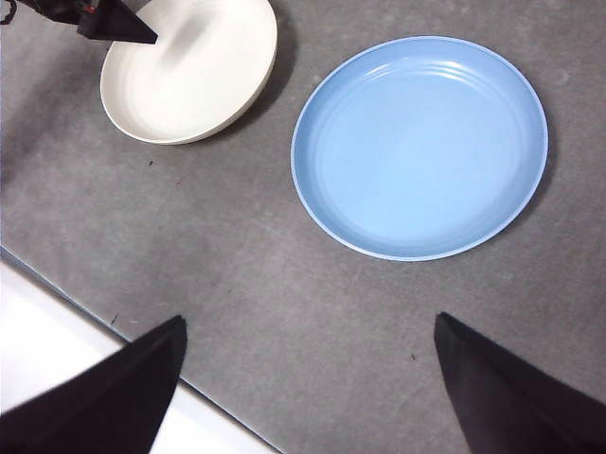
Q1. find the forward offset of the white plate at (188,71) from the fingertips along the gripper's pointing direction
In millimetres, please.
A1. 381

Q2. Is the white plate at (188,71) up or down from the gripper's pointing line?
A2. up

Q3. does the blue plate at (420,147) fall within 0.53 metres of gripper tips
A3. yes

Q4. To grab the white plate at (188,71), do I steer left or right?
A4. left

